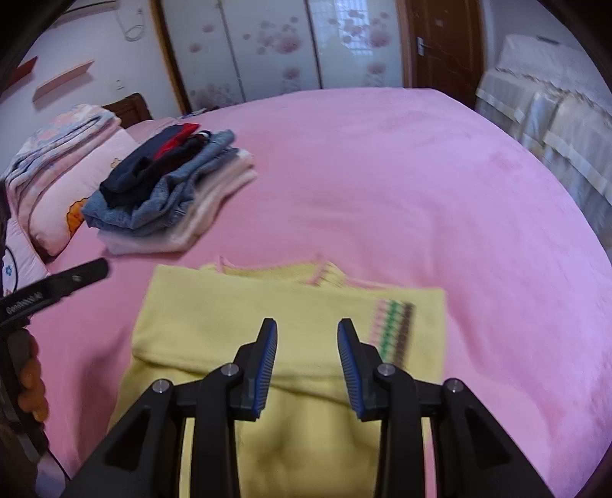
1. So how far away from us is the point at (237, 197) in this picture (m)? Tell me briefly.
Maybe 0.382 m.
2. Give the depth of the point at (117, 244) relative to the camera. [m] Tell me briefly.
The point at (117, 244) sits about 0.327 m away.
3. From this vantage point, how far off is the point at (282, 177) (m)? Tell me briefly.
Roughly 0.397 m from the viewpoint.
